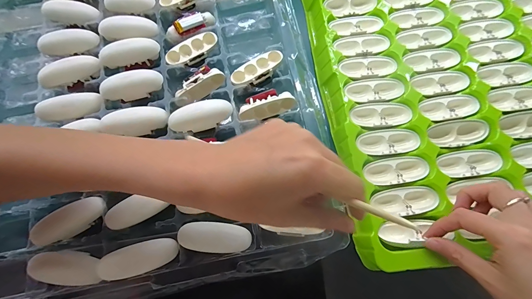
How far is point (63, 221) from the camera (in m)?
0.251
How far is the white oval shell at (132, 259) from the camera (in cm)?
24.8
